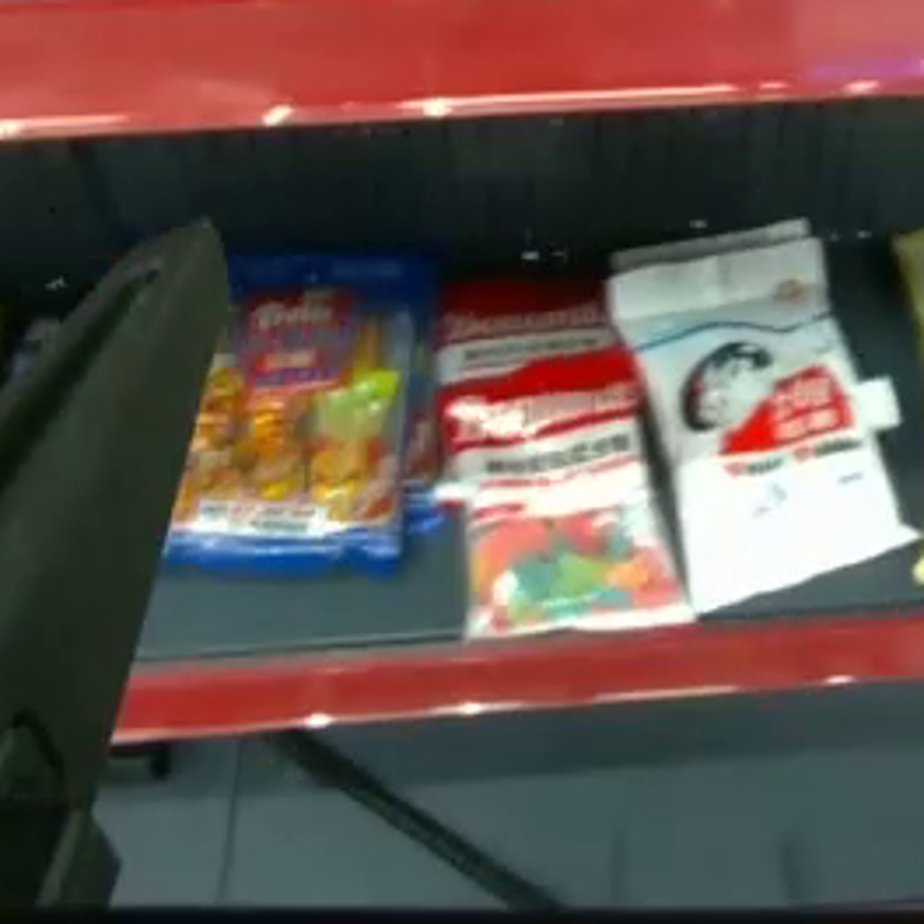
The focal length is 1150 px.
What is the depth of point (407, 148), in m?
0.745
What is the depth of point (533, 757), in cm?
97.2
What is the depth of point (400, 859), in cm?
92.3
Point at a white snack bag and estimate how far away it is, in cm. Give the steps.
Location: (757, 397)
Edges: (714, 258), (808, 580)
Size in the image = √((808 - 714)² + (580 - 258)²) = 335 px
Actual size ≈ 20.8 cm
Depth = focal length · actual size / size in the image = 1150 · 20.8 / 335 = 71.4 cm
